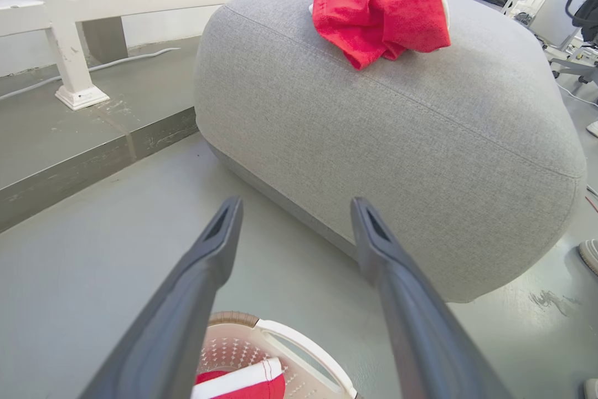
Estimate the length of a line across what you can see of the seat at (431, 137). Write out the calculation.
Actual size ≈ 50.4 cm
Opposite edges: (203, 32), (576, 204)
Size in pixels = sqrt((576 - 203)^2 + (204 - 32)^2) = 411 px
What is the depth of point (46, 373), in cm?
30.4
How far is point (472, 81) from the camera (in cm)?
30.1
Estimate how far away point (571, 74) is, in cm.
231.3
